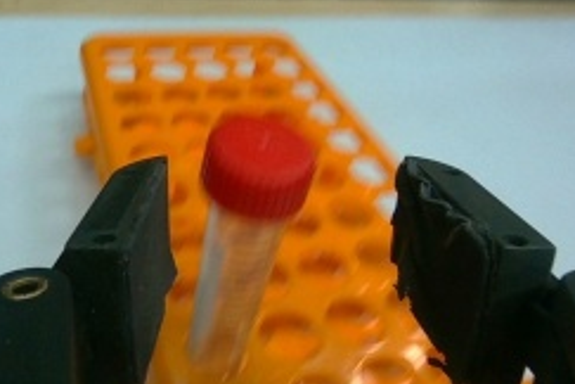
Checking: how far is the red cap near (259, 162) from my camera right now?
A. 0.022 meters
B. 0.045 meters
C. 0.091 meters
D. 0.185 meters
C. 0.091 meters
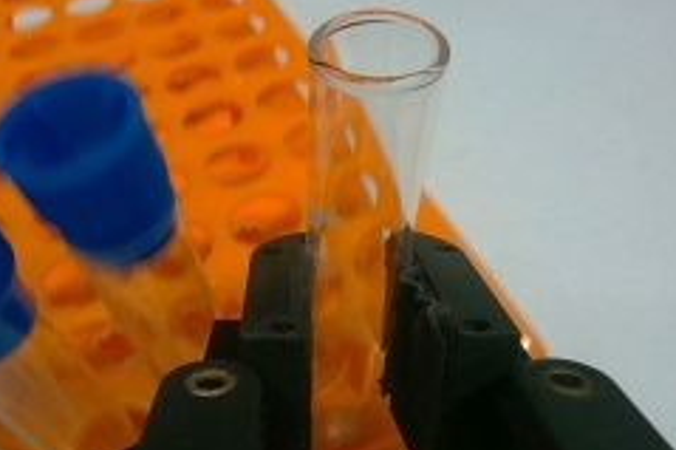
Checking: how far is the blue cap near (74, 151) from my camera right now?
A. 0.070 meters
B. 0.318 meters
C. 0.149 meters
A. 0.070 meters
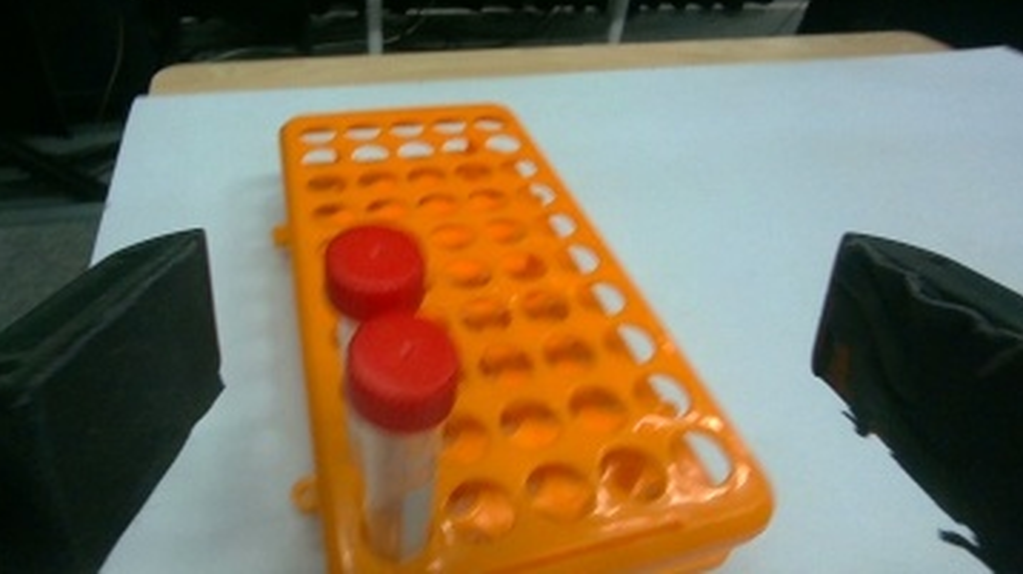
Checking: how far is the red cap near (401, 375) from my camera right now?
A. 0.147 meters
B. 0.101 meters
B. 0.101 meters
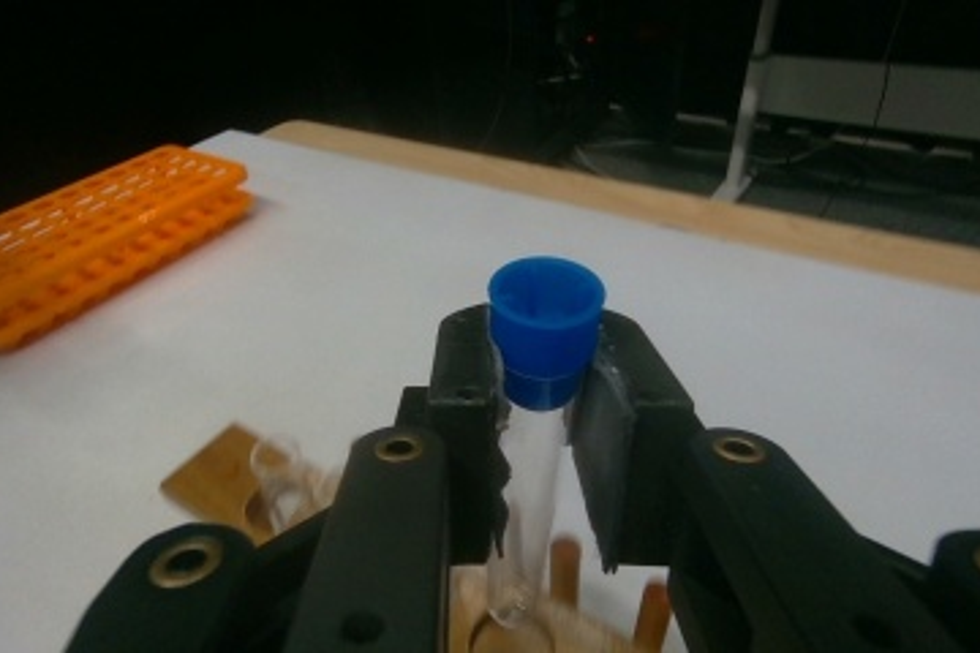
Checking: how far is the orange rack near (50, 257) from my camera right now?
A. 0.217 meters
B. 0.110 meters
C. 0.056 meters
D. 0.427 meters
D. 0.427 meters
